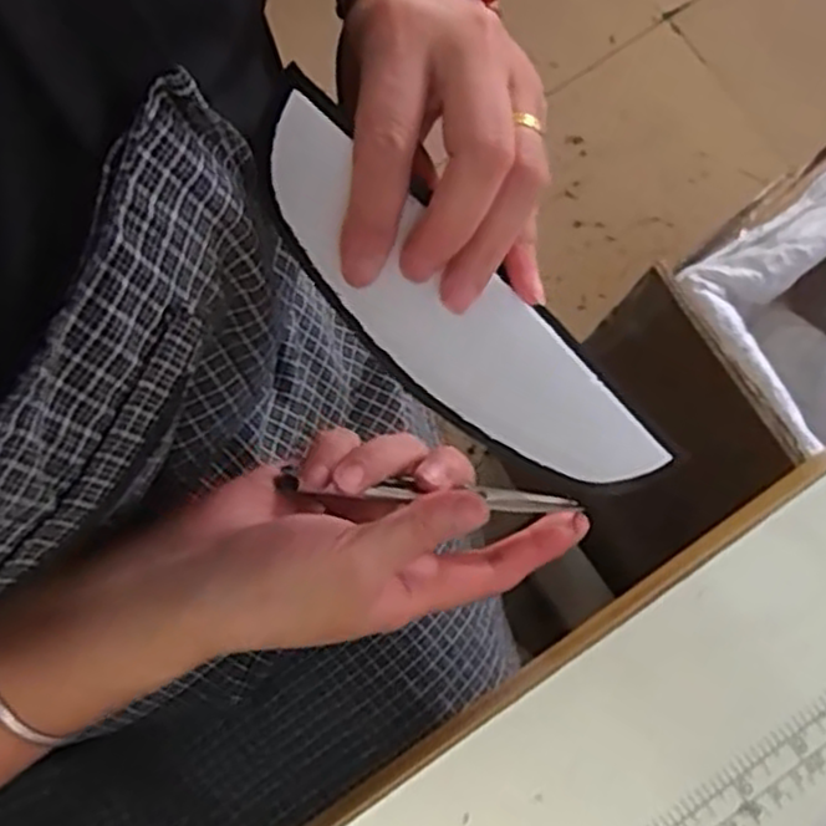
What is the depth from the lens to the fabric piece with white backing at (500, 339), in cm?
31.2
